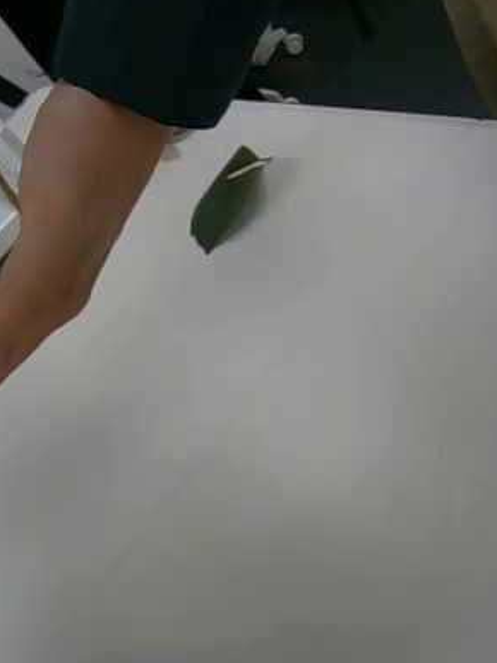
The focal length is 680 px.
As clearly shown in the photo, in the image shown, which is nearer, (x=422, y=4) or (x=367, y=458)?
(x=367, y=458)

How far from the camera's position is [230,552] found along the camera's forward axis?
393 millimetres

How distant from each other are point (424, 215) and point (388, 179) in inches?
2.37

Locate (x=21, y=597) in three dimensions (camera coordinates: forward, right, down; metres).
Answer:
(0.461, -0.160, 0.187)

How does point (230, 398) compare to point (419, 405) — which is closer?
point (419, 405)

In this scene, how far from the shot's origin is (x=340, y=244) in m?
0.512

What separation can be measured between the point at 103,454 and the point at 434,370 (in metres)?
0.256

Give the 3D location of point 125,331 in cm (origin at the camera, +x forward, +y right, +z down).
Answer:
(59.3, -10.6, 0.1)

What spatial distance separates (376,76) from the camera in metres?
2.123

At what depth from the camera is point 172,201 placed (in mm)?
692

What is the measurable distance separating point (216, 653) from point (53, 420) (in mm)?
278

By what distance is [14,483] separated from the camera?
0.545m

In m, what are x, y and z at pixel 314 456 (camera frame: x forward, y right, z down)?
(0.404, 0.040, 0.076)

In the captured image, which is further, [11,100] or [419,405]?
[11,100]

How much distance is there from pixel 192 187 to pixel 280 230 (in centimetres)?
15.9

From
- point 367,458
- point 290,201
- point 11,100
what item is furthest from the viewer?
point 11,100

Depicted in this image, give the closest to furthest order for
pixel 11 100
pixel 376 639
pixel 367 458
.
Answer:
pixel 376 639
pixel 367 458
pixel 11 100

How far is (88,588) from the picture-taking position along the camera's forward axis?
43.4 centimetres

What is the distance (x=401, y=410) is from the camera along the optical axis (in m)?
0.392

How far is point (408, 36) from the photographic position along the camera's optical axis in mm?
2156

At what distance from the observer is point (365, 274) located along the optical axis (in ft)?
1.570

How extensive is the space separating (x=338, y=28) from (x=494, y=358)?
232.4cm

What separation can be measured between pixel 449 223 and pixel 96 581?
0.338 metres
